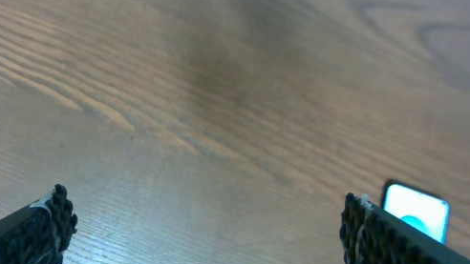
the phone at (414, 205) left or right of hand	Right.
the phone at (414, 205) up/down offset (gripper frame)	Down 17.8 centimetres.
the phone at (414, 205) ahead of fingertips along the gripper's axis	18.9 centimetres.
